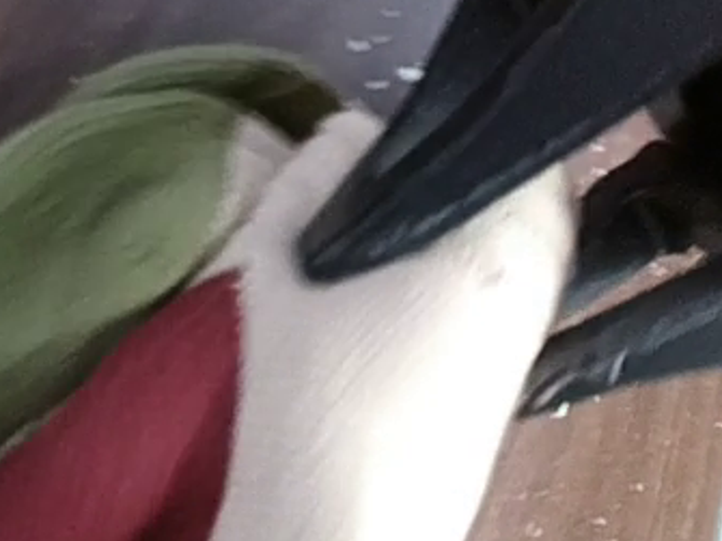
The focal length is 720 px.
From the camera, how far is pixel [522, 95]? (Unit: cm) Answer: 8.8
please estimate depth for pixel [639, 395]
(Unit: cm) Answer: 20.3
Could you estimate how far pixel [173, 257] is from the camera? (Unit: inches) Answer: 4.1
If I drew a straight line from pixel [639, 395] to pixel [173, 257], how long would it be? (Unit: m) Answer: 0.153
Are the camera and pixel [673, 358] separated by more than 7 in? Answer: No
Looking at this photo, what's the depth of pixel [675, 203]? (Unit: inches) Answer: 5.0
